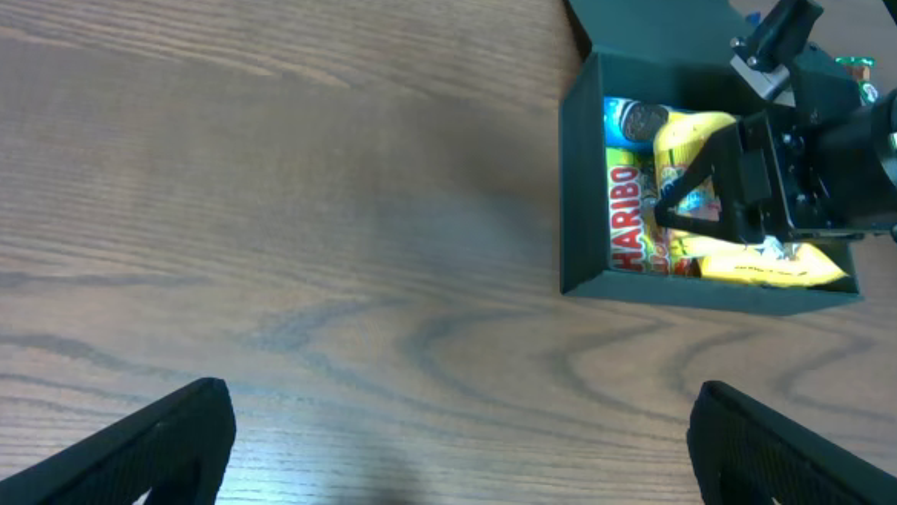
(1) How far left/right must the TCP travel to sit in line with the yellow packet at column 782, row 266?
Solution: 9.5 inches to the right
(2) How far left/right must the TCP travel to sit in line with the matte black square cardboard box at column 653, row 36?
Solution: 6.8 inches to the right
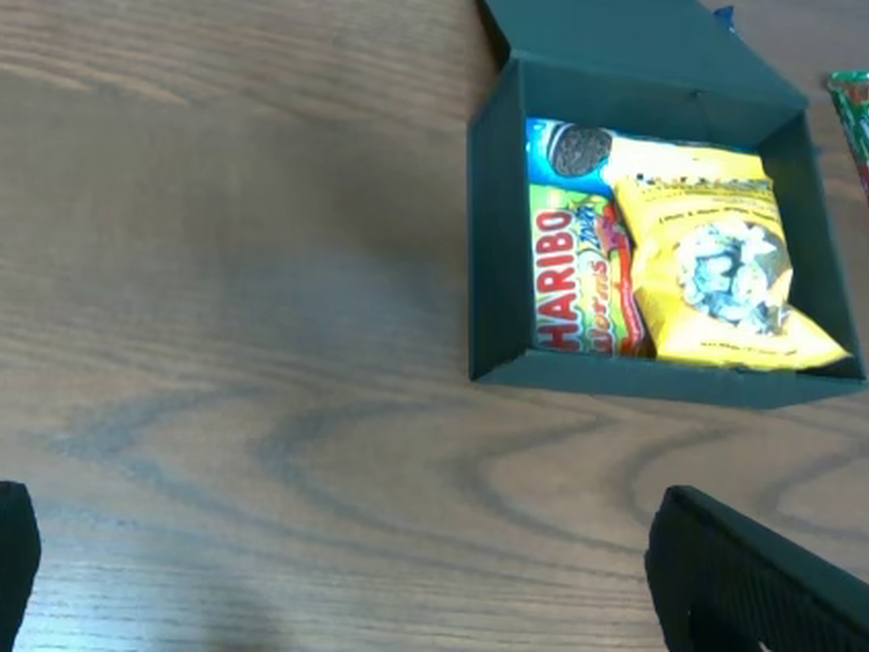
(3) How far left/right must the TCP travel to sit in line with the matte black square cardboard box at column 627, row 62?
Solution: 7.2 inches to the right
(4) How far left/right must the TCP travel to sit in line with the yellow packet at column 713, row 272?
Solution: 8.6 inches to the right
